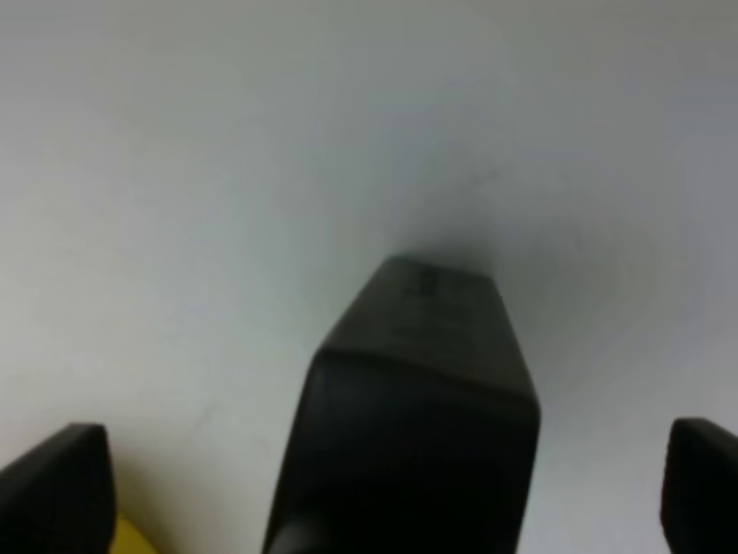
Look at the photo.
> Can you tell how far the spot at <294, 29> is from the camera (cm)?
18.8
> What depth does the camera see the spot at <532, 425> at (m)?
0.097
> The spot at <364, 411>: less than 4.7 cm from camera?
no
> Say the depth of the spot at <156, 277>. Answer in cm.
20.3
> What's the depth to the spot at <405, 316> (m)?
0.126
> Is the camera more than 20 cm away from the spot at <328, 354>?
no
